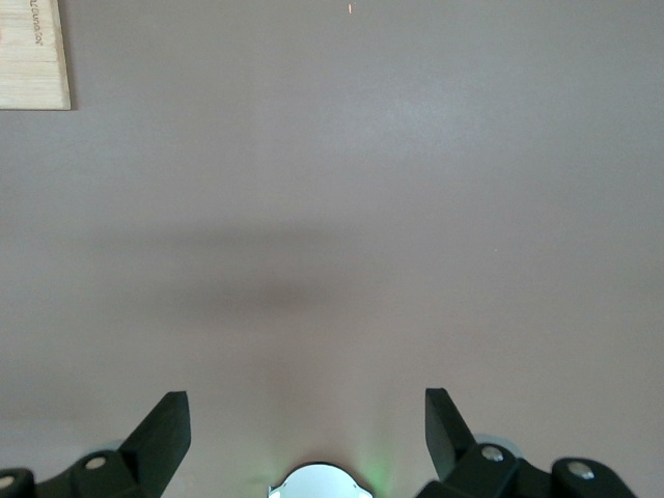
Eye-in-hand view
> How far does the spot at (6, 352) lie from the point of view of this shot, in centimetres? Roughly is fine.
69 centimetres
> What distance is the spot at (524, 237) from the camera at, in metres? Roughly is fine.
0.62 metres
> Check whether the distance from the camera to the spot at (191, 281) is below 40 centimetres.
no
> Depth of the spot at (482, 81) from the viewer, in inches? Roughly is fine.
22 inches
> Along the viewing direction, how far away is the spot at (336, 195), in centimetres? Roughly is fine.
61 centimetres
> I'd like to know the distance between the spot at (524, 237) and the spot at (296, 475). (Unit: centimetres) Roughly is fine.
56 centimetres
